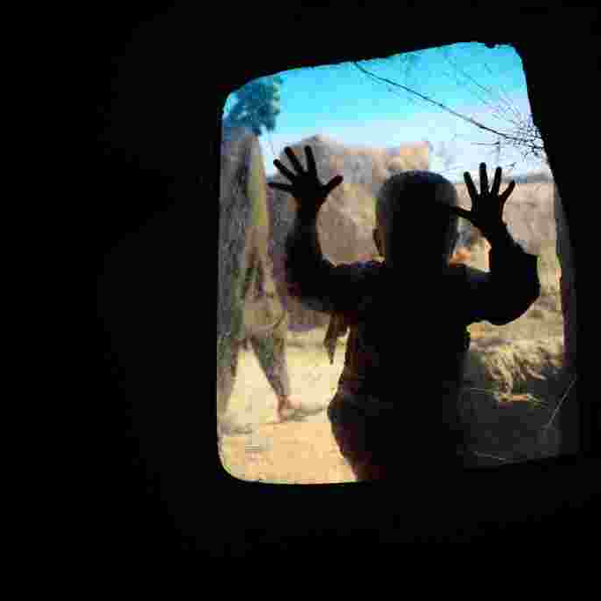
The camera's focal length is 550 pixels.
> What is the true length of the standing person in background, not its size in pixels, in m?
approx. 1.60 metres
